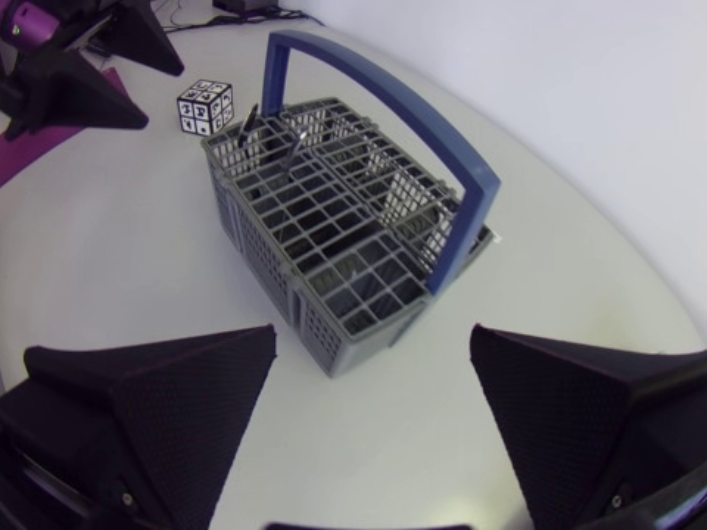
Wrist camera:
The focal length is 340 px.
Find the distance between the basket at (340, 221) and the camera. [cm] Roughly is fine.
I'd say 23 cm.

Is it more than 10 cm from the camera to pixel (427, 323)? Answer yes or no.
yes

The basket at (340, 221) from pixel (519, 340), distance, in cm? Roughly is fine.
Roughly 17 cm in a straight line.

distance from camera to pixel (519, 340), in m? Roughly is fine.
0.08 m or so.

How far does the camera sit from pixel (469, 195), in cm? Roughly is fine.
Estimated at 15 cm.

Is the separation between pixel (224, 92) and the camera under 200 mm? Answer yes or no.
no

